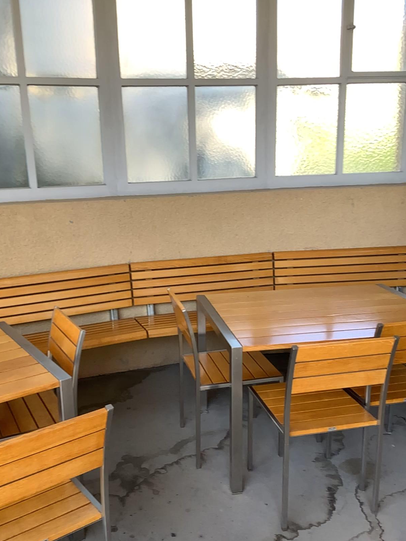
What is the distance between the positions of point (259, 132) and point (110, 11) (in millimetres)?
1316

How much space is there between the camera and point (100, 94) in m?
3.68

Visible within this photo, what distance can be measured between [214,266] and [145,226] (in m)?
0.58

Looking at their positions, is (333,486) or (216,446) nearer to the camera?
(333,486)

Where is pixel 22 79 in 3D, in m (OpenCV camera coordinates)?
(-1.16, -1.22, 3.46)

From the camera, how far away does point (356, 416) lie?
2339 millimetres

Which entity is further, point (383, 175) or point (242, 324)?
point (383, 175)

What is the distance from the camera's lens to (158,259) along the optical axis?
12.7ft

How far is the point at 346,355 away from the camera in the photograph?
2161 mm

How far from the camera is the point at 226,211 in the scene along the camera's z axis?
3.98 meters

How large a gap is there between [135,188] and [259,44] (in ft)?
4.43

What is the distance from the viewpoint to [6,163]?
3536 mm

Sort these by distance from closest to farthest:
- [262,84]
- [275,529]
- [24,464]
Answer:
[24,464]
[275,529]
[262,84]

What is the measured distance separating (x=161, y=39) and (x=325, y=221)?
5.78 ft

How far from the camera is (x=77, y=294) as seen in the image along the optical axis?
3.62 meters

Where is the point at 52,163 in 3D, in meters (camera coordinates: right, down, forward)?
(-1.03, -0.73, 3.68)

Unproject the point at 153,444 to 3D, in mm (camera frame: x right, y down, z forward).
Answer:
(-274, 961, 2964)

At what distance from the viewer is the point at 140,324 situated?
3554mm

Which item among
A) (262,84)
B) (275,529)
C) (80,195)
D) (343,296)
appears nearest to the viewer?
(275,529)

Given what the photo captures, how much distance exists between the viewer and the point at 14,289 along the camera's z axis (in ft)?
11.3

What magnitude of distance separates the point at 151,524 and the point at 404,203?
119 inches

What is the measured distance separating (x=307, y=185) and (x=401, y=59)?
3.67 feet

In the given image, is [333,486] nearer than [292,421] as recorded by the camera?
No
